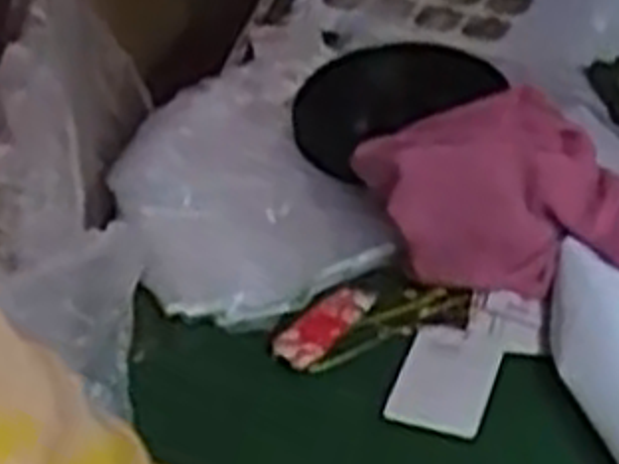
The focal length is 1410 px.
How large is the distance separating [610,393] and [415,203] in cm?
16.2

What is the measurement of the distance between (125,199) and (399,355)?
20.0cm

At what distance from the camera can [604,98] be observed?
3.075 feet

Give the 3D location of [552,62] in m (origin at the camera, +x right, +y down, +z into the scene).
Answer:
(0.166, -0.116, 0.953)

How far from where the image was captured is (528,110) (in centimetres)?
86.8

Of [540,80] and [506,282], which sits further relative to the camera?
[540,80]

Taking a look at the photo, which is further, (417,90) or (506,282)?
(417,90)

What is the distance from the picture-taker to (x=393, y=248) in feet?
2.684

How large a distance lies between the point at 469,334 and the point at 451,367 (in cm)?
2.7

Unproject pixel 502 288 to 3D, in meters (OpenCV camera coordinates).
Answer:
(0.110, 0.032, 0.798)

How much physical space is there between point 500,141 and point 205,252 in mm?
181

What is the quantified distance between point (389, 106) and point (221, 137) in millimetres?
109

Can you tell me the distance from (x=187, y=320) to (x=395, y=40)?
0.303 metres

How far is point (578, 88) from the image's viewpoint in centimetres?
93.7

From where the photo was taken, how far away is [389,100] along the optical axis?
0.922 meters

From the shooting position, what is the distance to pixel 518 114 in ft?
2.812

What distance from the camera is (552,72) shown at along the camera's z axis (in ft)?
3.113

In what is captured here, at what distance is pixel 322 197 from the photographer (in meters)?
0.858

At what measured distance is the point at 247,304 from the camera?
80.5 cm

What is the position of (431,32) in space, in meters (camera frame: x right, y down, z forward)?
(0.088, -0.143, 1.011)
